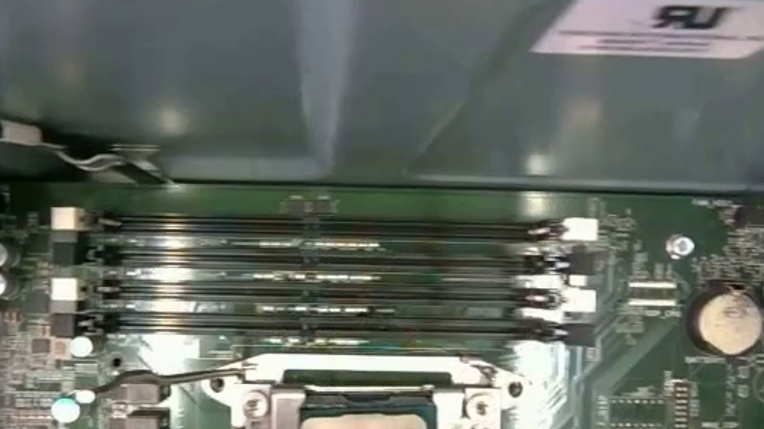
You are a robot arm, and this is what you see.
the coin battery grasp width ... 0.023 m.
